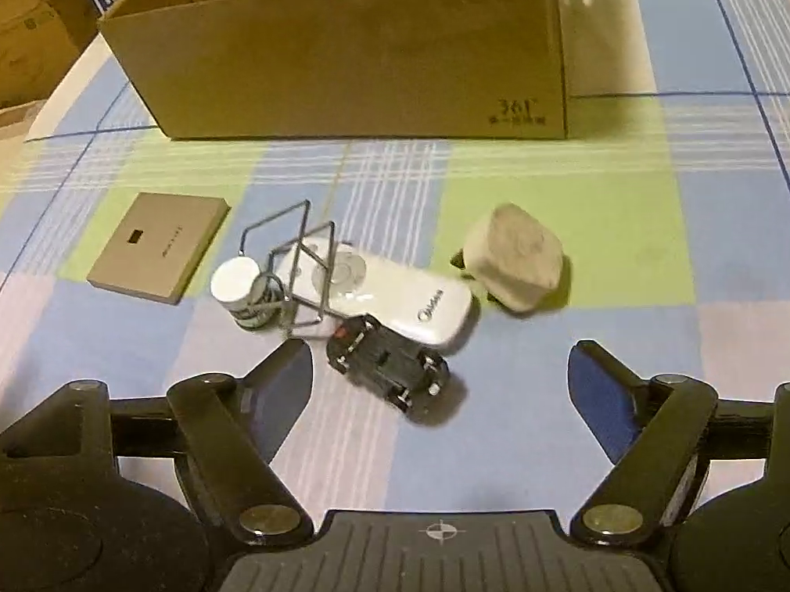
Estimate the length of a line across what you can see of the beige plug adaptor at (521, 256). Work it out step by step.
Actual size ≈ 4.8 cm
Endpoints: (487, 294), (547, 227)
Size in pixels = √((547 − 487)² + (294 − 227)²) = 90 px
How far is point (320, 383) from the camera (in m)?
0.294
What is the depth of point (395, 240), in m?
0.352
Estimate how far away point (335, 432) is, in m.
0.274
